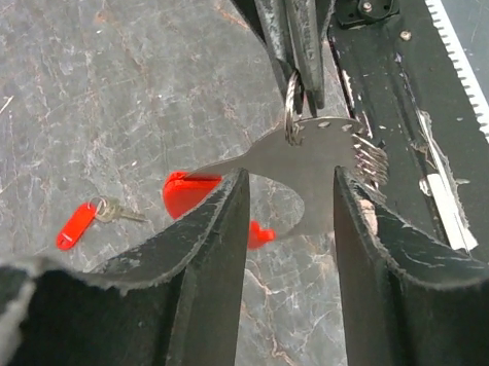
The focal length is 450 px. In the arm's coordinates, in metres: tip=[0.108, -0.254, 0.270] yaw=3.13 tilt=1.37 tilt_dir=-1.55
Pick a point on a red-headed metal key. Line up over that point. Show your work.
Red-headed metal key: pixel (80, 220)
Spot straight below the gripper: (340, 283)
Offset right in the image ≈ -0.246 m
Offset up in the image ≈ 0.062 m
Image right, in the arm's axes = (cos(yaw), sin(yaw)) = (cos(3.13), sin(3.13)) = (-1.000, 0.012)
Image up, in the arm's axes = (-sin(yaw), cos(yaw)) = (-0.012, -1.000)
Move = offset right × image right + offset up × image up = -0.246 × (-1.000, 0.012) + 0.062 × (-0.012, -1.000) = (0.245, -0.065) m
New position = tip + move = (0.108, -0.254) + (0.245, -0.065) = (0.353, -0.319) m
Distance to move = √(0.245² + (-0.065)²) = 0.253 m
Lined up before moving (within 0.02 m)? 0.253 ≥ 0.02, so no
